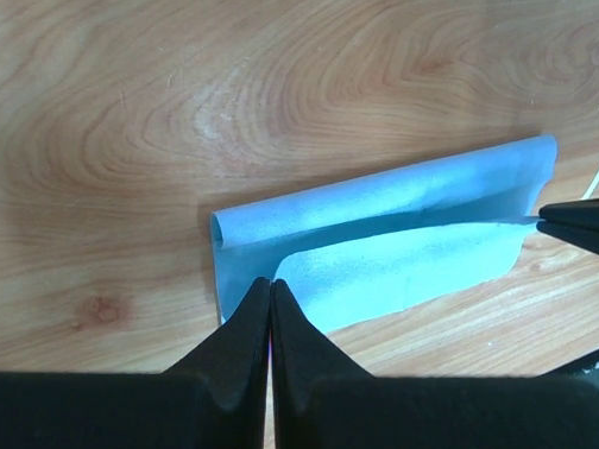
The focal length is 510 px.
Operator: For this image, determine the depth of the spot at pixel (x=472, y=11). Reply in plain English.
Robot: It's about 165 mm away.
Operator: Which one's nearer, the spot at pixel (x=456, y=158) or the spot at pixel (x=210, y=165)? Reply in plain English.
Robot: It looks like the spot at pixel (x=210, y=165) is nearer.
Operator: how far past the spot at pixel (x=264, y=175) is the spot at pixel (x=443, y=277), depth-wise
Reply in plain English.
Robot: The spot at pixel (x=443, y=277) is farther by 50 mm.
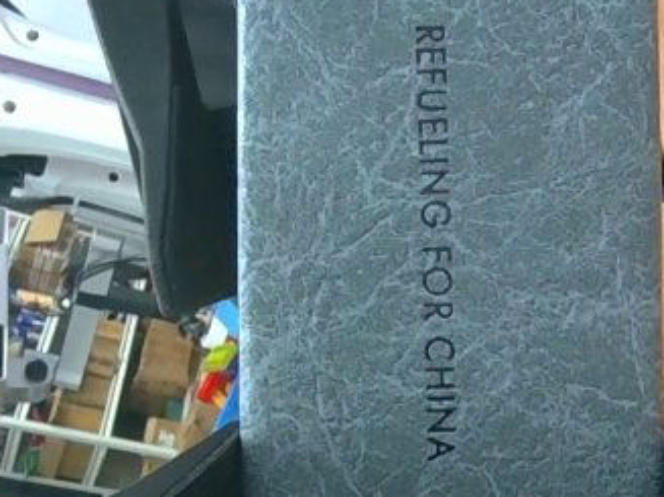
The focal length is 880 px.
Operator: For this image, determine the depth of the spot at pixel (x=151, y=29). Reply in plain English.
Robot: It's about 224 mm away.
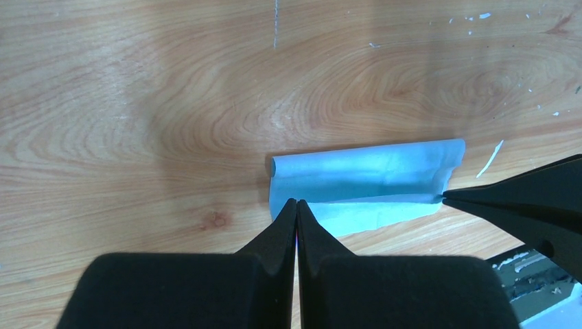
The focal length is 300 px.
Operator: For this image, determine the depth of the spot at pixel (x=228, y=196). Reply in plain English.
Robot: It's about 158 mm away.
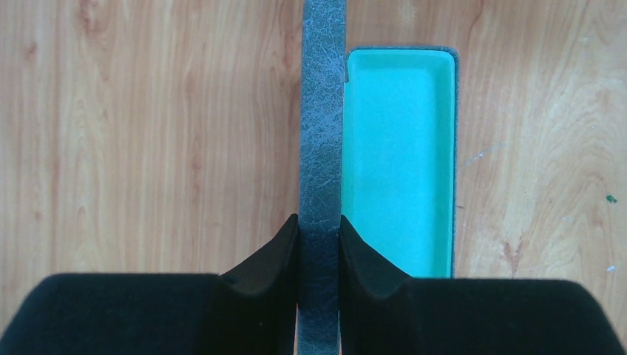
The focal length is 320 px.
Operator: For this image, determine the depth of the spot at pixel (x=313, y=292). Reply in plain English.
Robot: It's about 117 mm away.
